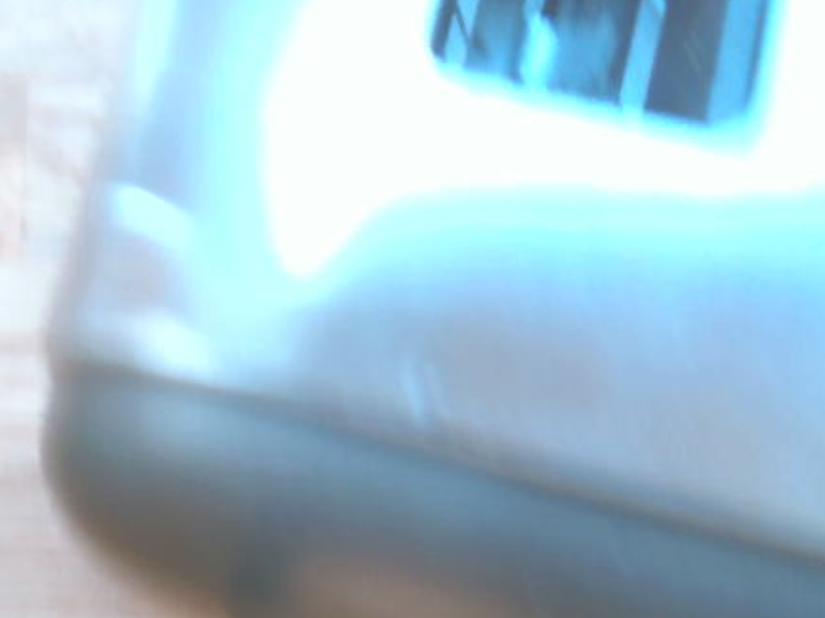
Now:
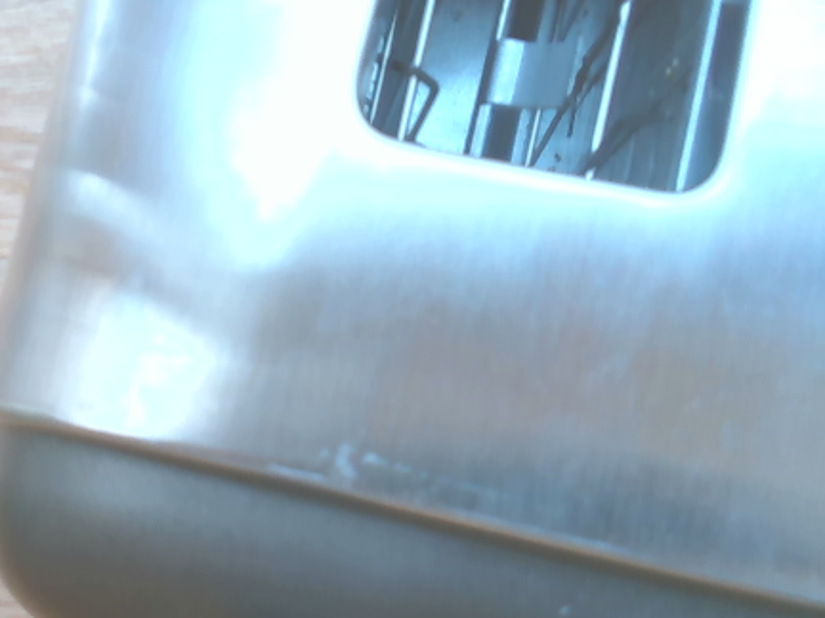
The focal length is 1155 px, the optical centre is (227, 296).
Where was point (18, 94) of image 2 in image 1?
[52, 71]
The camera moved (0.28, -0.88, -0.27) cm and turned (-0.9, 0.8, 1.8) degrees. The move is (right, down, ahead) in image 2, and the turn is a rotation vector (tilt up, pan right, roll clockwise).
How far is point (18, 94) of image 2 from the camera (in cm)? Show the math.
In image 1: (52, 71)
Lens distortion: small
Without the rotation = (52, 71) rotated by (0.9, -0.8, -1.8) degrees = (28, 57)
Parallax in y = 57 - 94 = -37 px
Pixels from centre = 57 - 296 = -239 px
Depth = (focal length * move down - pixels from centre * move ahead) / parallax = (1155 * (-0.88) - (-239) * (-0.27)) / (-37) = (-1016.4 - 64.53) / (-37) = -1080.93 / (-37) = 29.2 cm
